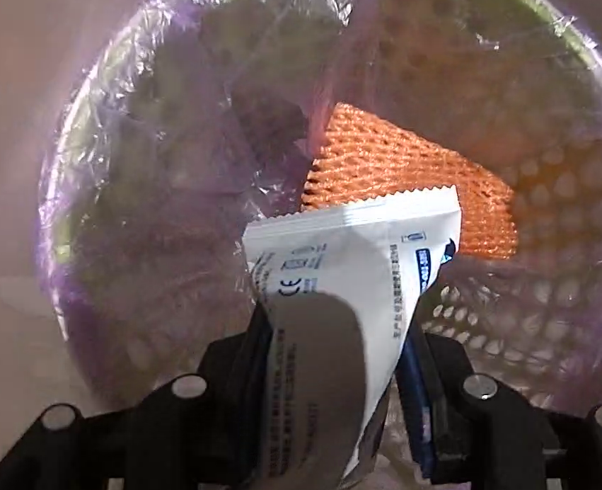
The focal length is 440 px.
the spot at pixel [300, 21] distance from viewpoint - 7 in.
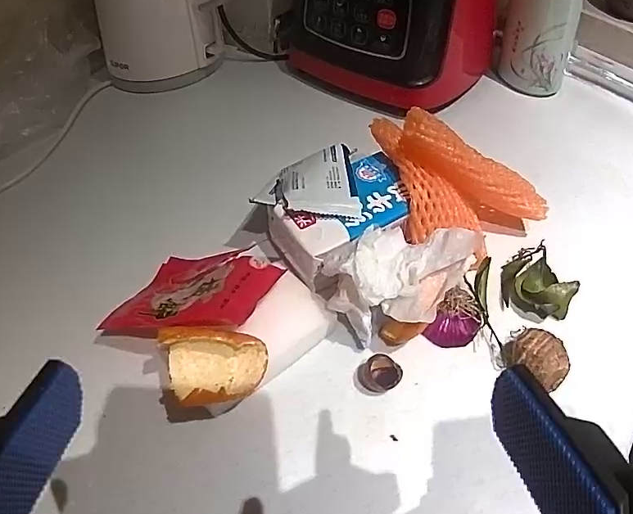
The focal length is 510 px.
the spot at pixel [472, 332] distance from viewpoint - 13 in.
